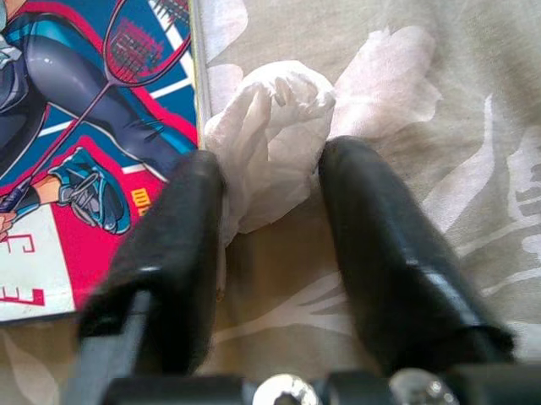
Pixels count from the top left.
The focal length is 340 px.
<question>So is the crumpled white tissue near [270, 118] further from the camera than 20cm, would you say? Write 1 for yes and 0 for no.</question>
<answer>0</answer>
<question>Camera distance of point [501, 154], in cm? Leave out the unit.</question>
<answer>9.4</answer>
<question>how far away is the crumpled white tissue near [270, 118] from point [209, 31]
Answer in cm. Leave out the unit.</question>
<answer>5.2</answer>
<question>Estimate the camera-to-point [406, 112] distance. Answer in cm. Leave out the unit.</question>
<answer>9.9</answer>
